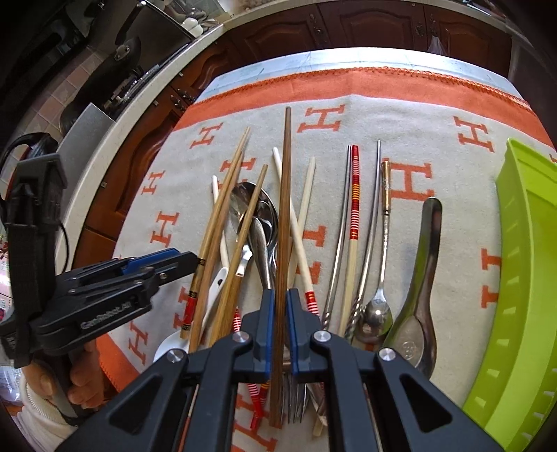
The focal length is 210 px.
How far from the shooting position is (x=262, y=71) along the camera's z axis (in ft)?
1.029

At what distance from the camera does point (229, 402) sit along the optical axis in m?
0.050

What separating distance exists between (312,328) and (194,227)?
0.175m

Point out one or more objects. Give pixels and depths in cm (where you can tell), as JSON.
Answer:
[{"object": "broad metal soup spoon", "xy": [420, 296], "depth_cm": 10.6}, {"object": "lime-green plastic tray", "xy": [515, 278]}, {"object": "fork", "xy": [294, 400], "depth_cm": 11.9}, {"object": "dark brown wooden chopstick", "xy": [284, 195]}, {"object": "small long-handled spoon", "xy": [382, 264], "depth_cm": 13.4}, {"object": "red-striped chopstick", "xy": [354, 205], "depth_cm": 15.2}]

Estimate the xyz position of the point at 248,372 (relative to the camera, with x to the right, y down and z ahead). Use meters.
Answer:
(-0.011, 0.048, 0.065)

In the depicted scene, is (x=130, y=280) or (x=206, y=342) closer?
(x=130, y=280)

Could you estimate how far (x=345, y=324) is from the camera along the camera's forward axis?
0.128 m

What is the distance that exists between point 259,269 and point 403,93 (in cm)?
25.6

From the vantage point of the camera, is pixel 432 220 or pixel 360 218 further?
pixel 360 218

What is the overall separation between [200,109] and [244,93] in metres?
0.098

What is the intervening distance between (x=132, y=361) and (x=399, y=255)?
0.314 metres

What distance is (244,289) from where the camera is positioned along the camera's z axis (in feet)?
0.555

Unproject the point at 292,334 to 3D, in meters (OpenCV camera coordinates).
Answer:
(0.005, 0.039, 0.082)

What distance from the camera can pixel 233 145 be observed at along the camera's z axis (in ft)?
0.790

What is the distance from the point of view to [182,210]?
0.770 feet

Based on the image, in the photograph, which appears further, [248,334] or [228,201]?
[228,201]

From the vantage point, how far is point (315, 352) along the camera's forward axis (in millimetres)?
75

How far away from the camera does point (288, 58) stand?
304mm
